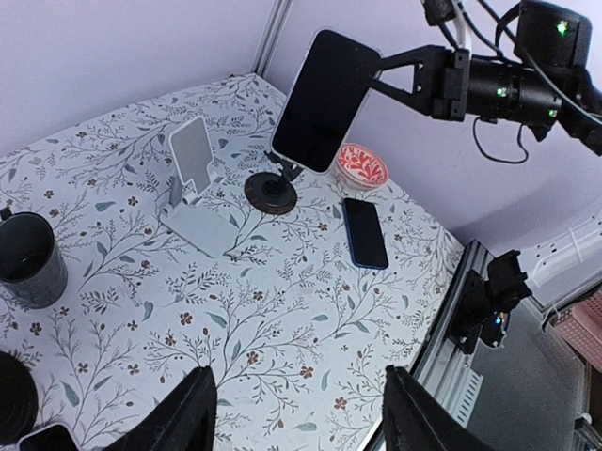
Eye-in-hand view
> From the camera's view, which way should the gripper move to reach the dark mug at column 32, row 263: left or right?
left
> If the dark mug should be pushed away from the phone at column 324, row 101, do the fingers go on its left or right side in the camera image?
right
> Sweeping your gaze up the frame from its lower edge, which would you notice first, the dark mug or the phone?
the dark mug
